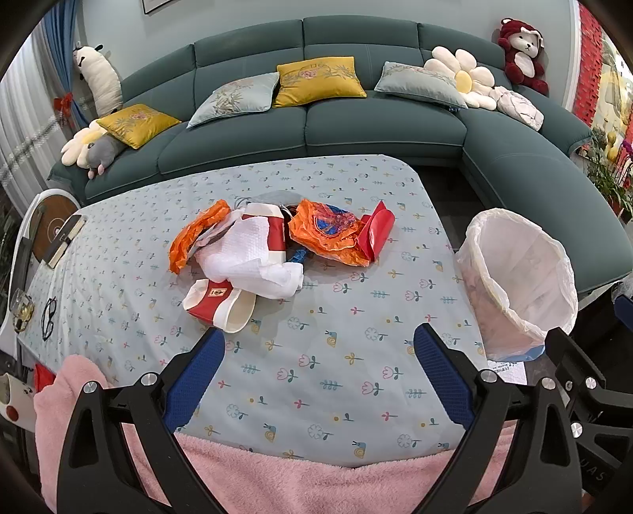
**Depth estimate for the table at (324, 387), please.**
9.6 inches.

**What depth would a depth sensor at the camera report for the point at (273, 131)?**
34.0 inches.

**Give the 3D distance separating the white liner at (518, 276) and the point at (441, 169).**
39.3 inches.

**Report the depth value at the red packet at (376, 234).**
13.5 inches.

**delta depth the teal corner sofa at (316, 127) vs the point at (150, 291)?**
20.1 inches.

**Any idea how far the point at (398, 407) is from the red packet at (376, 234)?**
9.2 inches.

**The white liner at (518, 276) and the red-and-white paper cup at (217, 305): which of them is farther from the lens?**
The white liner.

